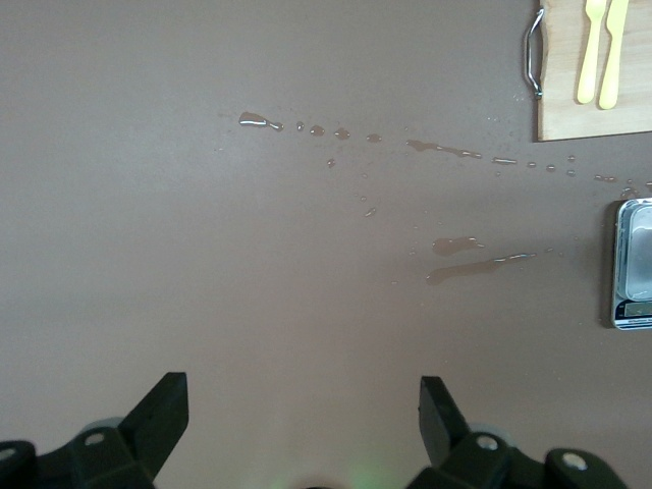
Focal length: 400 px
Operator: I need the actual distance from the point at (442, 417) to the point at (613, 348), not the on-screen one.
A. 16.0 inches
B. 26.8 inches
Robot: B.
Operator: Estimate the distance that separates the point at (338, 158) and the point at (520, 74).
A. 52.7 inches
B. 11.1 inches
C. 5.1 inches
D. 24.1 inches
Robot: B.
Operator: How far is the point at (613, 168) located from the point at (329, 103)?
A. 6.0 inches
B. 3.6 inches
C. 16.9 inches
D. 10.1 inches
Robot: C.
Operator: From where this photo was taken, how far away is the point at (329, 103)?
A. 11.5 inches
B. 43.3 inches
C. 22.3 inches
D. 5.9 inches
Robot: C.
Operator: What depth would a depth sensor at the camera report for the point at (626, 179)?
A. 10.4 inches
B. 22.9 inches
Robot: B.
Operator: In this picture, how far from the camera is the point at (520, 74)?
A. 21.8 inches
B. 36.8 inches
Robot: A.
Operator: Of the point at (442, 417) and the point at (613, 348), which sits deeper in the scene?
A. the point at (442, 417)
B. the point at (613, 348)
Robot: B.
